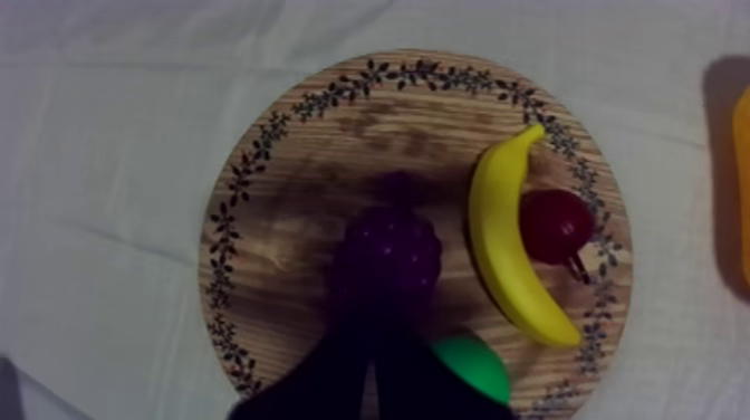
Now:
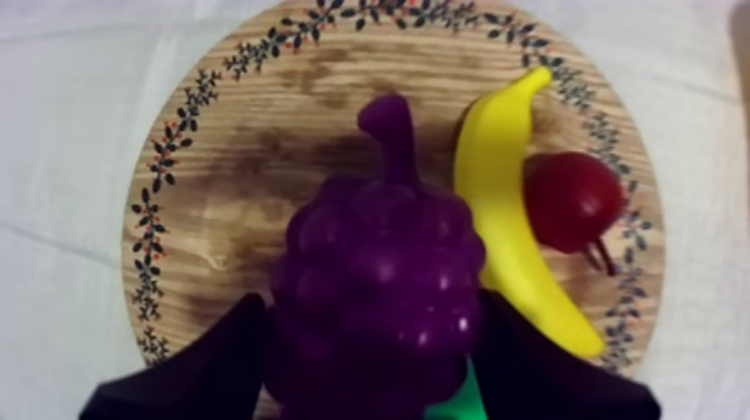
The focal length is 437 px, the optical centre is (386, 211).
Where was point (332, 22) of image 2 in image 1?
[379, 82]
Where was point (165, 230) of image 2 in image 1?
[239, 236]
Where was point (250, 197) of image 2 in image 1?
[311, 214]
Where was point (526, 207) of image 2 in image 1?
[520, 230]
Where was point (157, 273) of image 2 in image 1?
[230, 270]
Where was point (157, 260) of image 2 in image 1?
[231, 260]
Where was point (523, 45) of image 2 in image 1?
[525, 105]
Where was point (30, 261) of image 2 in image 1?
[106, 257]
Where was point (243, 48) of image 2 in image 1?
[309, 97]
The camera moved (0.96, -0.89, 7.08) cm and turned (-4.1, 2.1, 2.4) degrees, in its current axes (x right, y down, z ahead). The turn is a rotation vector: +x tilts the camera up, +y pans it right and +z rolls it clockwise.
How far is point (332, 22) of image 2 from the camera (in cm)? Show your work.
Same point in image 1: (379, 82)
Lens distortion: too large to triangulate
Depth ~ 22.0 cm
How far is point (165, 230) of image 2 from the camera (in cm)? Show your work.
Same point in image 1: (239, 236)
Lens distortion: too large to triangulate
Depth ~ 22.3 cm
